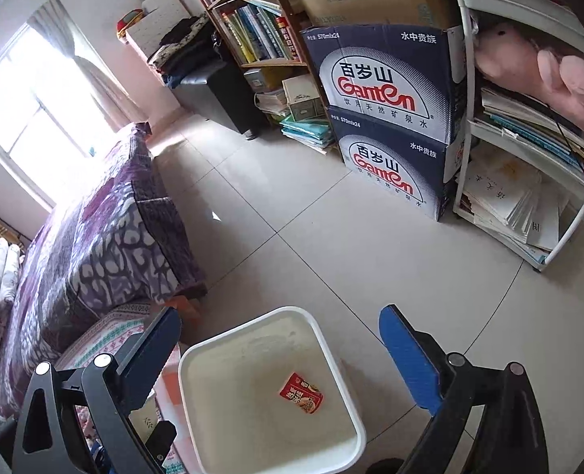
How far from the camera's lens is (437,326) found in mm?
447

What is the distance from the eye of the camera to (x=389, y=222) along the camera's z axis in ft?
2.070

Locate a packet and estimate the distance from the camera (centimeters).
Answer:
[301,393], 43.0 centimeters

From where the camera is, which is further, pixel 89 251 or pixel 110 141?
pixel 110 141

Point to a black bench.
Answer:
(216, 93)

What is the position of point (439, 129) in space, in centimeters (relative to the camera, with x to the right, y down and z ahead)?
(28.6, -20.7, 38.7)

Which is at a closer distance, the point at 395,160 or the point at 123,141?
the point at 395,160

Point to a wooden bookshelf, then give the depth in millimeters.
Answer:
[256,34], 657 millimeters

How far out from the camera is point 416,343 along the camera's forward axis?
0.078 m

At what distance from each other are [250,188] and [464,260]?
2.476 ft

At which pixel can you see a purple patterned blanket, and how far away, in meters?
[108,234], 0.459 meters

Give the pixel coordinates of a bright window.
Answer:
[27, 110]

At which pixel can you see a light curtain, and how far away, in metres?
[95, 86], 1.345 metres

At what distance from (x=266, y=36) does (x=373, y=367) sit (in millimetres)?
1006

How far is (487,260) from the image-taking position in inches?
18.30

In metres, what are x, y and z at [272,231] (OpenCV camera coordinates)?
(-0.060, -0.018, 0.760)

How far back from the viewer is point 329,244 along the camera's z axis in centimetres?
66.3

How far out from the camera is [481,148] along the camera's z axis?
1.532 ft

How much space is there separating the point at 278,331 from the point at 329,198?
50.2 centimetres

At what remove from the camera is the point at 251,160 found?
1.033 meters

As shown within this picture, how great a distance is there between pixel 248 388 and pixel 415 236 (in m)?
0.525

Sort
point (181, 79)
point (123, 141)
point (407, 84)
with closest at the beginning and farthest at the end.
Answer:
point (407, 84) < point (123, 141) < point (181, 79)

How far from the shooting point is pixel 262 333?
33.6cm
